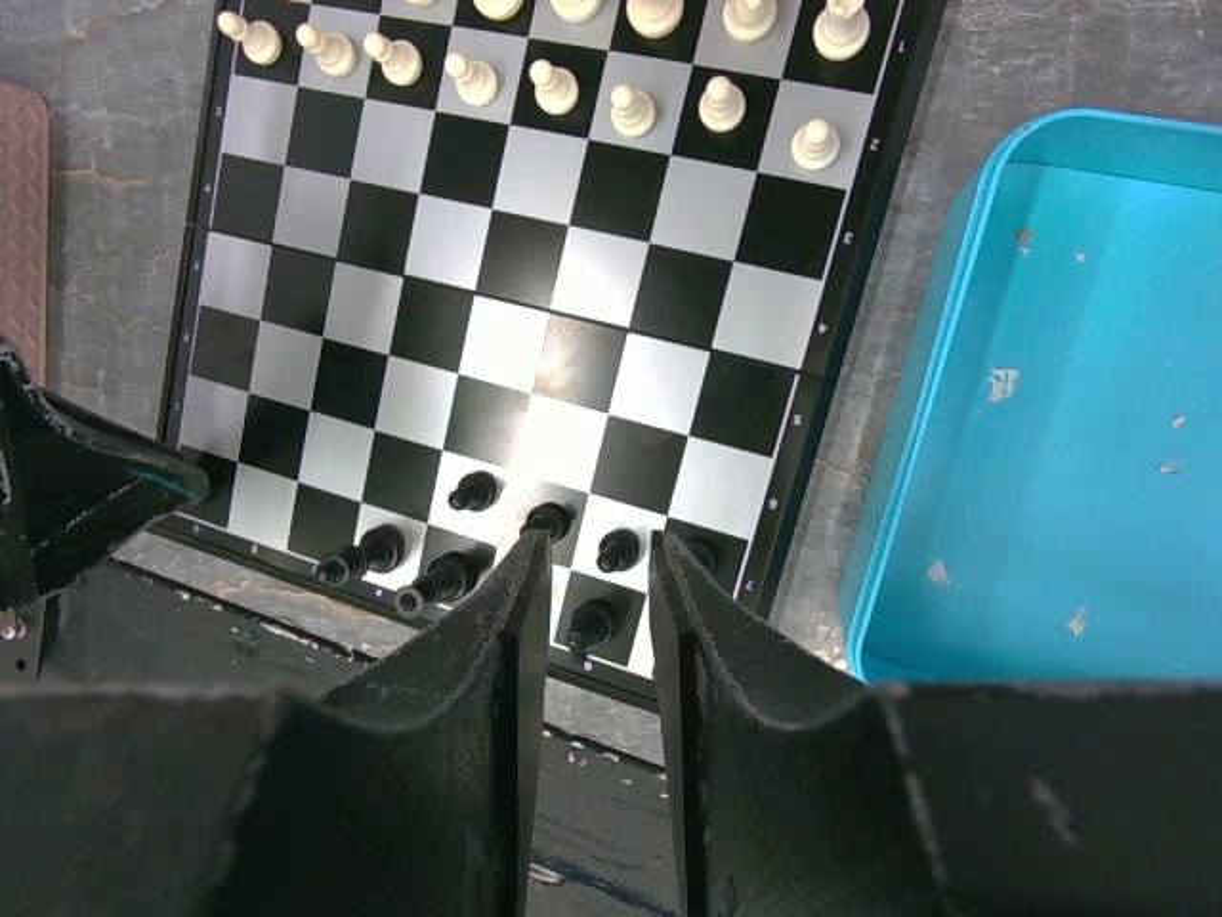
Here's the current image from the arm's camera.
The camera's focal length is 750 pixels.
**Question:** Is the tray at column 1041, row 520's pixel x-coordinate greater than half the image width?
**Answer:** yes

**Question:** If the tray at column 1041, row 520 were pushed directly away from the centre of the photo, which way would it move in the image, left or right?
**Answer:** right

